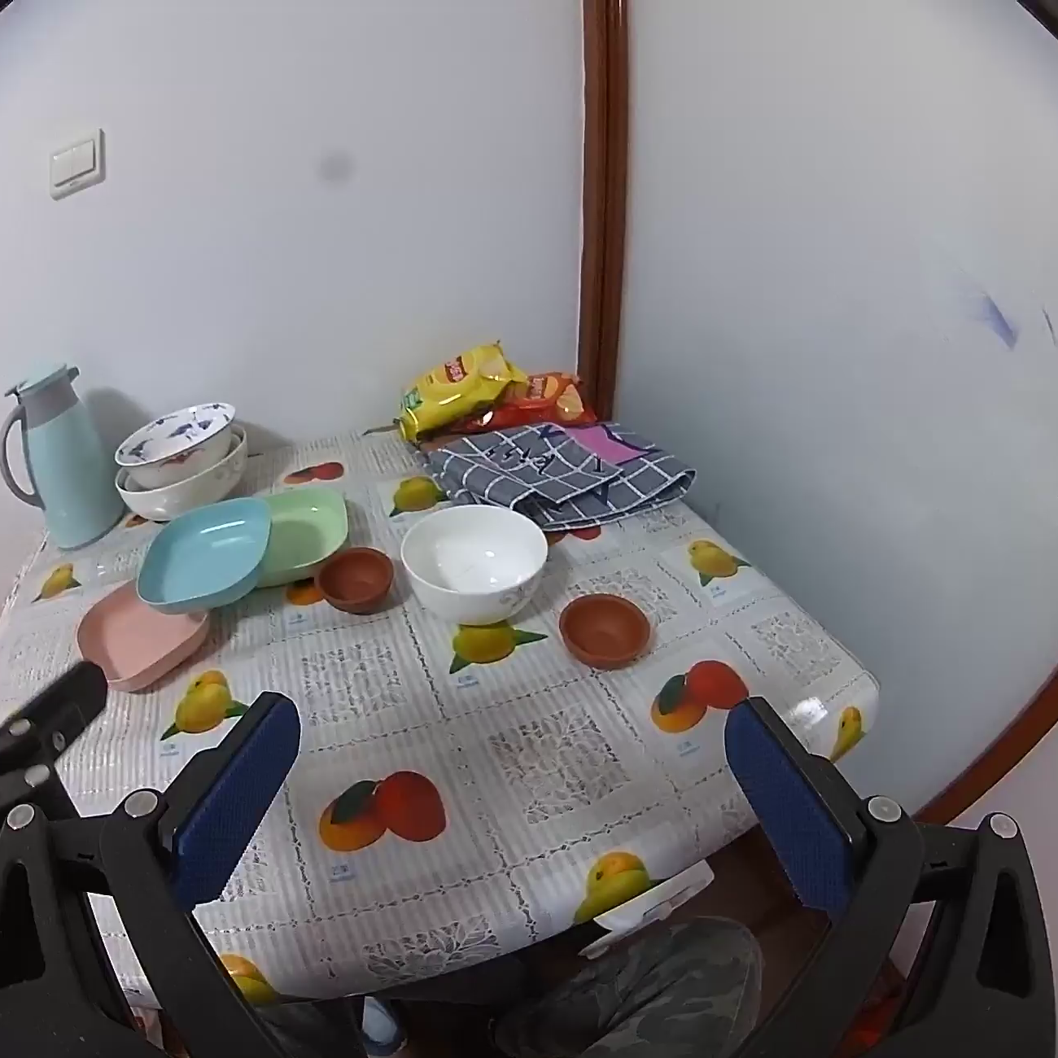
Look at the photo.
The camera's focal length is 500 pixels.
What does the larger white bowl at pixel (473, 563) measure across? [centimeters]
11.5
From the camera, how far is the green plate? [centimeters]
53.9
how far between the larger white bowl at pixel (473, 563) and the jug at pixel (93, 512)
[centimeters]
53.2
how far away is the larger white bowl at pixel (473, 563) from the camera in this shot
[centimeters]
45.8
